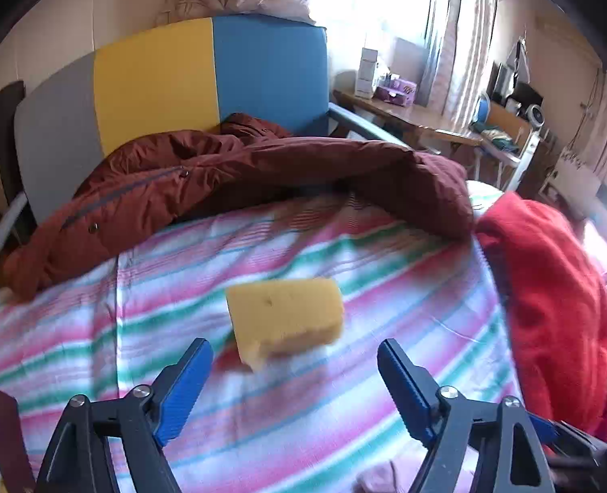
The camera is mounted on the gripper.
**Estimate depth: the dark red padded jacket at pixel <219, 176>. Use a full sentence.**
Measured from the camera, the dark red padded jacket at pixel <219, 176> is 26.0 cm away.

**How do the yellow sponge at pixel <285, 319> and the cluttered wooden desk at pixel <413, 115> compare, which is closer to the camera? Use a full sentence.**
In this photo, of the yellow sponge at pixel <285, 319> and the cluttered wooden desk at pixel <413, 115>, the one closer to the camera is the yellow sponge.

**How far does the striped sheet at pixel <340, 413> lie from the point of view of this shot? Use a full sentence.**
From the viewpoint of this photo, the striped sheet at pixel <340, 413> is 15.1 cm away.

